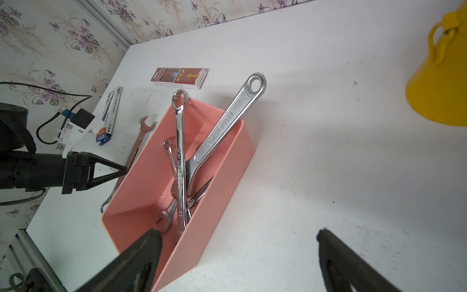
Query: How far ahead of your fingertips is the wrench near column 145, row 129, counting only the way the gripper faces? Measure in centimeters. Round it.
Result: 35 cm
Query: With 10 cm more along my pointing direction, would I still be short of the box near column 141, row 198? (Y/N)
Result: Y
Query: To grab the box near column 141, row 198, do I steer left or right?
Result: left
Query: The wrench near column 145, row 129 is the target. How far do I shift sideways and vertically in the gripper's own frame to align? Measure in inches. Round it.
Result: 10 in left / 3 in down
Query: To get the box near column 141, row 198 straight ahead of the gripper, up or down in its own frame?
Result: down
